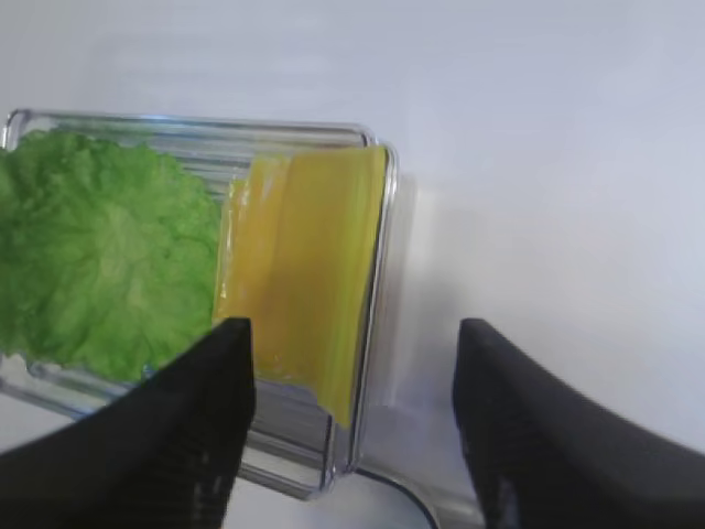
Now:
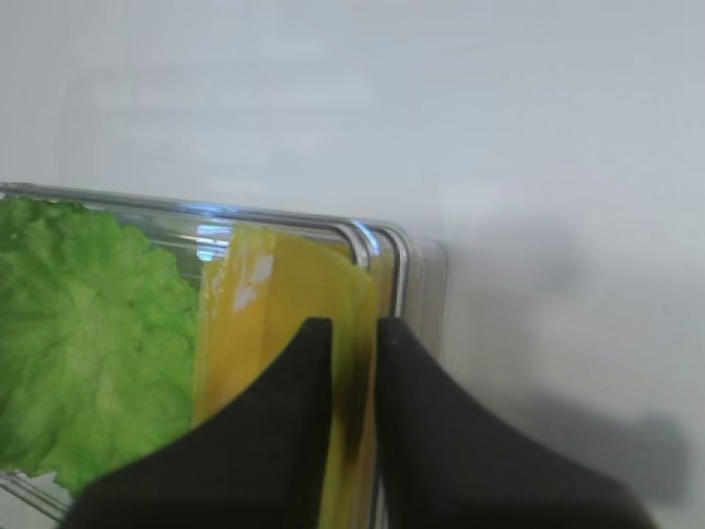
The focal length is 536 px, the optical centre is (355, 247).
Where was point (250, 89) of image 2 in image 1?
[261, 58]
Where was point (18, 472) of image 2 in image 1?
[51, 364]
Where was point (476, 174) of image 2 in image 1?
[438, 121]
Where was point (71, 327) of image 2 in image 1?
[105, 241]
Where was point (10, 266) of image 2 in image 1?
[57, 186]
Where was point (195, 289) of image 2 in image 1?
[219, 205]
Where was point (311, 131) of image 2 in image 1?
[311, 91]
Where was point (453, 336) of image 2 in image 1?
[419, 241]
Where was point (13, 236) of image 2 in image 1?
[63, 160]
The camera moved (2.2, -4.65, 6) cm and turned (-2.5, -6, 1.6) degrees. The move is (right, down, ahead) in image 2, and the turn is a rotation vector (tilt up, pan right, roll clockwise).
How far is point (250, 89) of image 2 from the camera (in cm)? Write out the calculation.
In image 1: (261, 58)
Lens distortion: small
With the camera's turn undone = (261, 58) rotated by (2.5, 6, -1.6) degrees = (311, 36)
Parallax in x = 311 - 250 = 61 px
Pixels from centre = 311 - 355 = -44 px
Depth = (focal length * move right - pixels from centre * move ahead) / parallax = (536 * 2.2 - (-44) * 6) / 61 = (1179.2 - (-264)) / 61 = 1443.2 / 61 = 23.7 cm
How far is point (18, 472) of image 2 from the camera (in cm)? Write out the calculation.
In image 1: (51, 364)
Lens distortion: small
With the camera's turn undone = (51, 364) rotated by (2.5, 6, -1.6) degrees = (126, 342)
Parallax in y = 342 - 472 = -130 px
Pixels from centre = 342 - 247 = 95 px
Depth = (focal length * move down - pixels from centre * move ahead) / parallax = (536 * (-4.65) - 95 * 6) / (-130) = (-2492.4 - 570) / (-130) = -3062.4 / (-130) = 23.6 cm
